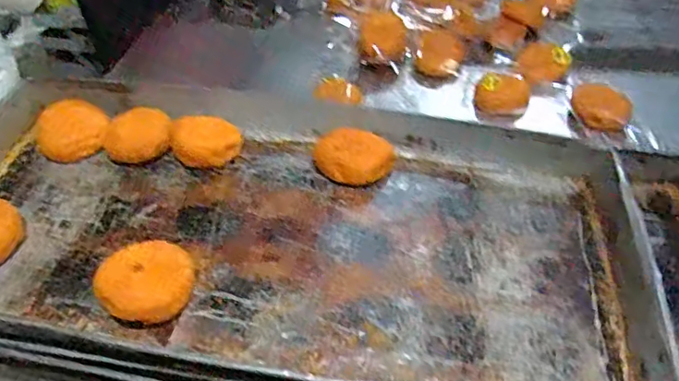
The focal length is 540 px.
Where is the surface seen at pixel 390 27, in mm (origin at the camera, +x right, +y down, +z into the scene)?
(109, -348, 1162)

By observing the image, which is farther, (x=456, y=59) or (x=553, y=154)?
(x=456, y=59)

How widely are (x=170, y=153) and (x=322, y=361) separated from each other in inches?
15.25

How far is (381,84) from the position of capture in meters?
1.102

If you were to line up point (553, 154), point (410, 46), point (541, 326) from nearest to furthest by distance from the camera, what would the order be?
point (541, 326) < point (553, 154) < point (410, 46)

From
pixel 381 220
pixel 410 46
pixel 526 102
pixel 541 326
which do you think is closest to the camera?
pixel 541 326

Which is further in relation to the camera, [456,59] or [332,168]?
[456,59]

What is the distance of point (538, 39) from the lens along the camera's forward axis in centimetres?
115.1

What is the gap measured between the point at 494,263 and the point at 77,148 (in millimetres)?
601

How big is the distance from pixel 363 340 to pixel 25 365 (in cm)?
38.3

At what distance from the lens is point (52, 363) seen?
618 mm

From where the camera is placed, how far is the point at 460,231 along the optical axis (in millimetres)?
701

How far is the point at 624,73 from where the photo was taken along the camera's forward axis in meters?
1.050

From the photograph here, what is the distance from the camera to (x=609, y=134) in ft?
3.143

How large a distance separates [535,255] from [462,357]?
0.609 ft

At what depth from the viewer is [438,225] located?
27.66 inches

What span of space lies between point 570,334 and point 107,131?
672 mm

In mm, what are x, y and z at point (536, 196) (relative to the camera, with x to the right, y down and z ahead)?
(276, 8, 757)

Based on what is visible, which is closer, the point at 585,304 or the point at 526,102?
the point at 585,304

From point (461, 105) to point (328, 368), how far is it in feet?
2.126

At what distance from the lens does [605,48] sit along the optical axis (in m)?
1.108

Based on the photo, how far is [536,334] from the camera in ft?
1.978

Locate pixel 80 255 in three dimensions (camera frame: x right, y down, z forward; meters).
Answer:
(-0.318, 0.080, 0.678)
